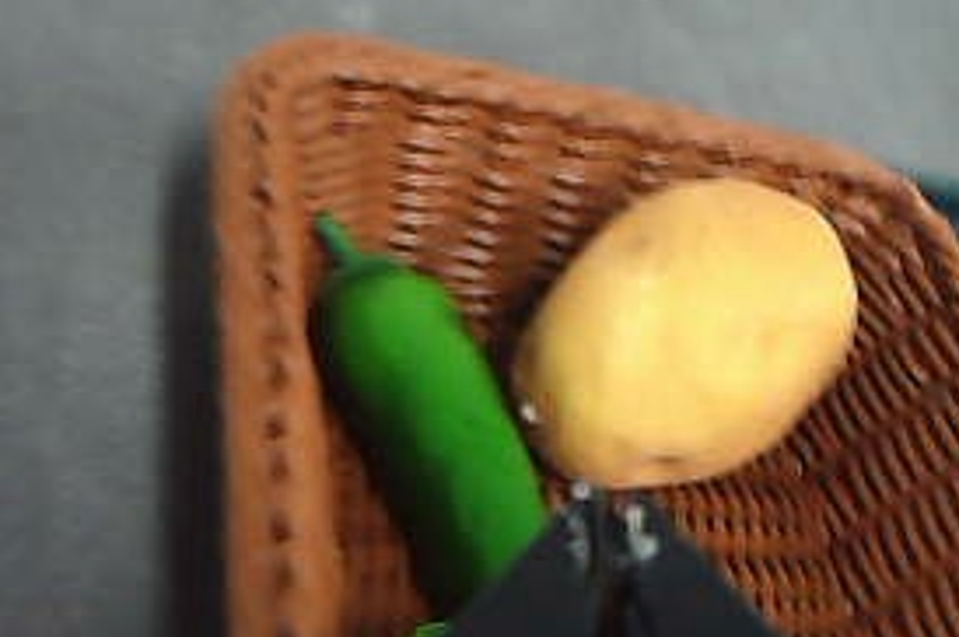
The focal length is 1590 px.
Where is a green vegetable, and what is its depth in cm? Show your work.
Location: (432, 418)
Edge pixels: (350, 432), (490, 367)
Span in pixels = sqrt((490 - 350)^2 + (432 - 367)^2) = 154 px
Physical span ≈ 3.3 cm
Distance from the camera = focal length * physical span / span in pixels = 1590 * 3.3 / 154 = 34.1 cm
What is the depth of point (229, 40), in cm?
44.3
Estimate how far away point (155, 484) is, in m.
0.334
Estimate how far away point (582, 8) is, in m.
0.532
